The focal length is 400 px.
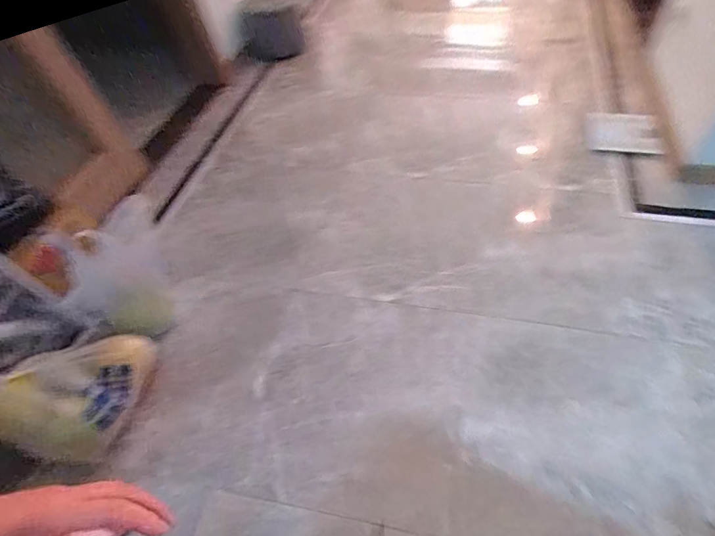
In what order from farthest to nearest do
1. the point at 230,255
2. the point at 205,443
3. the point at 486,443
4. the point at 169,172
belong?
the point at 169,172 → the point at 230,255 → the point at 205,443 → the point at 486,443

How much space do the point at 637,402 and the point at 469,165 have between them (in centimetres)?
101.9

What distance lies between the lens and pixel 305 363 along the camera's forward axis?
3.976ft

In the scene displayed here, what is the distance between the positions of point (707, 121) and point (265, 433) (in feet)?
6.19

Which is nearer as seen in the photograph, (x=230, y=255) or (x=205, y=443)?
(x=205, y=443)

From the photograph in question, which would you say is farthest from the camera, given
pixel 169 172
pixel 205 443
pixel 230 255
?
pixel 169 172

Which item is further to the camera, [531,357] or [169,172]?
[169,172]

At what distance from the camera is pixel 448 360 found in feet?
3.68

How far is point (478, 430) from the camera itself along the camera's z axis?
3.375ft

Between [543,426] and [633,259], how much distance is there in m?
0.67

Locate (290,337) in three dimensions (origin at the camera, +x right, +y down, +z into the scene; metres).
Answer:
(-0.202, 0.216, 1.277)

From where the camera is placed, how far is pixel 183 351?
128.5 cm

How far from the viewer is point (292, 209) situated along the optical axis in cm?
152.6

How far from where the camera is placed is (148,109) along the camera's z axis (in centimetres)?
176.4

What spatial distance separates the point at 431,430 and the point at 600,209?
102.9 cm

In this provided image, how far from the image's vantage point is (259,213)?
156.0 cm

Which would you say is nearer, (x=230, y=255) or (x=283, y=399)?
(x=283, y=399)

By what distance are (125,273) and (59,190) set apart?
0.26m

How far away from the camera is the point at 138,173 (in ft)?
5.50

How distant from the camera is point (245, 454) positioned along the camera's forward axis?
3.534ft

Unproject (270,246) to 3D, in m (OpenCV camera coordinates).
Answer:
(-0.303, -0.076, 1.483)

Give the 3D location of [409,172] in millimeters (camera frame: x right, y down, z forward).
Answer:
(217, -394, 1650)

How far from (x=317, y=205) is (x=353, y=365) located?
70.2 cm
